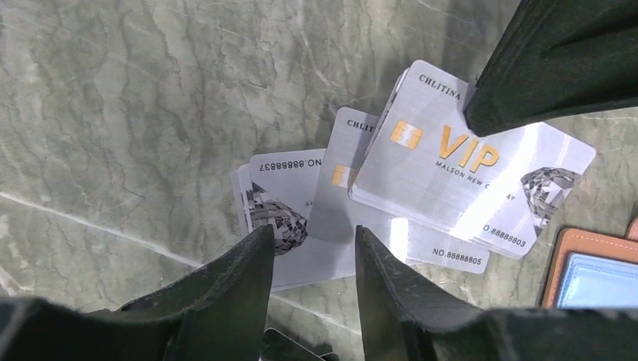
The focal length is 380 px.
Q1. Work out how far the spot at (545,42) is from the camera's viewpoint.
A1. 4.6in

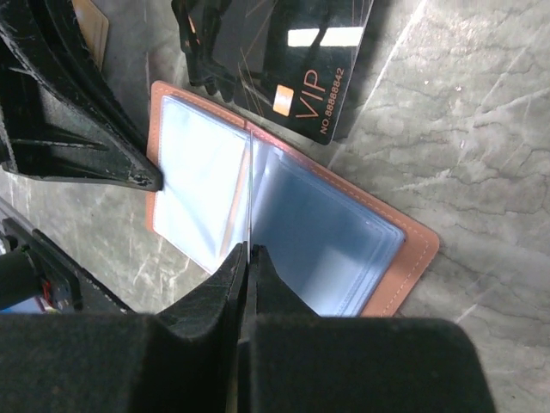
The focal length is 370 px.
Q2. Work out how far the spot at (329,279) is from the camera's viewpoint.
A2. 6.7in

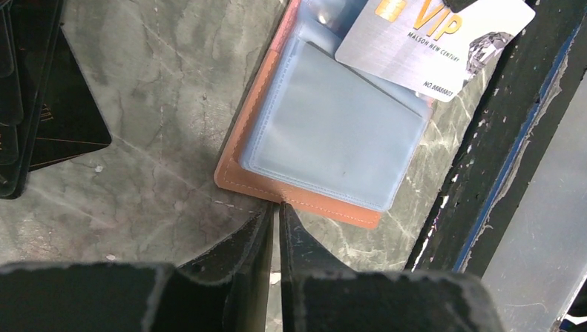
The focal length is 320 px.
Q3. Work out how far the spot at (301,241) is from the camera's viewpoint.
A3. 3.7in

